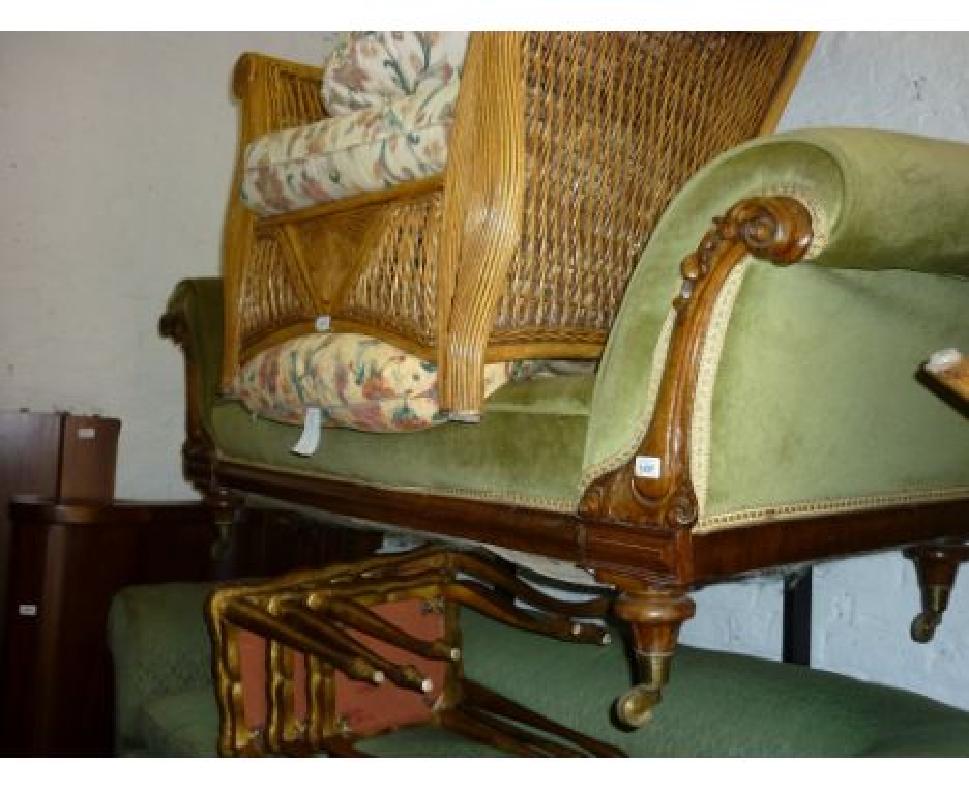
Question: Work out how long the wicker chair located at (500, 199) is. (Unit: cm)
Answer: around 98 cm

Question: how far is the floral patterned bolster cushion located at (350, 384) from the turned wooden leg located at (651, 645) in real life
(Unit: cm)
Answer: About 64 cm, straight-line.

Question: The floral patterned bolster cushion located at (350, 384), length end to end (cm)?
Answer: That's around 45 cm.

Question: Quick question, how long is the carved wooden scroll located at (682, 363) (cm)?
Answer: It's 44 cm long.

